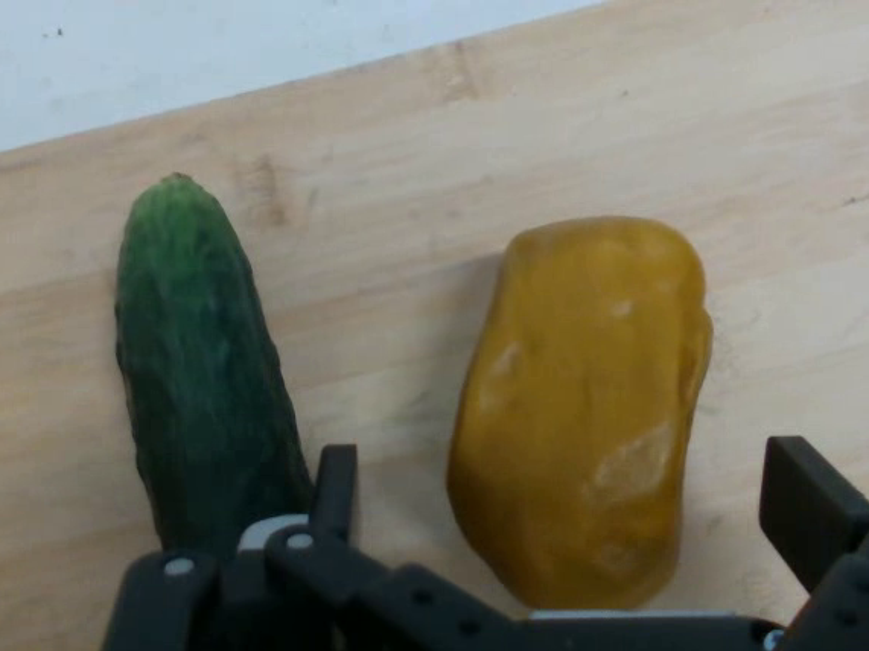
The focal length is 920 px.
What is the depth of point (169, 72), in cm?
30.1
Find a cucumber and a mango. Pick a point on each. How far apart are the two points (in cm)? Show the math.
Cucumber: pixel (221, 467), depth: about 20.7 cm
Mango: pixel (591, 361), depth: about 19.8 cm
Offset in the image plane: about 8.5 cm
Depth offset = 20.7 - 19.8 = 0.9 cm
Distance = sqrt(offset in the image plane^2 + depth offset^2) = sqrt(8.5^2 + 0.9^2) = 8.5 cm
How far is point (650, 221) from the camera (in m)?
0.216
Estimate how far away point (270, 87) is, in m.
0.278
